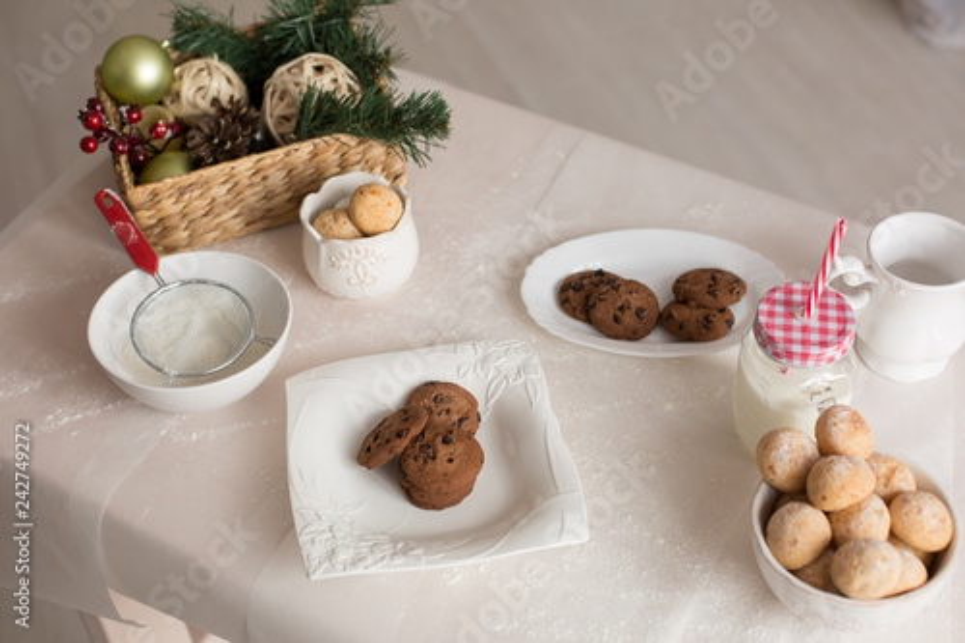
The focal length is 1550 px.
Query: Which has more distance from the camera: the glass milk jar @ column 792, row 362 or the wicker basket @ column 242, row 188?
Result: wicker basket
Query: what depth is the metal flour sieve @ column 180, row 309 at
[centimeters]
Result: 133.8
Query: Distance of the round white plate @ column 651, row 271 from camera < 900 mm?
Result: no
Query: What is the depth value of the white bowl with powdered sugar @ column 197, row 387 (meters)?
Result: 1.267
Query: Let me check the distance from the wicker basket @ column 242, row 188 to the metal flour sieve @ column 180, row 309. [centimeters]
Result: 13.7
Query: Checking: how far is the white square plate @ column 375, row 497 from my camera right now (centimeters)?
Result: 125.0
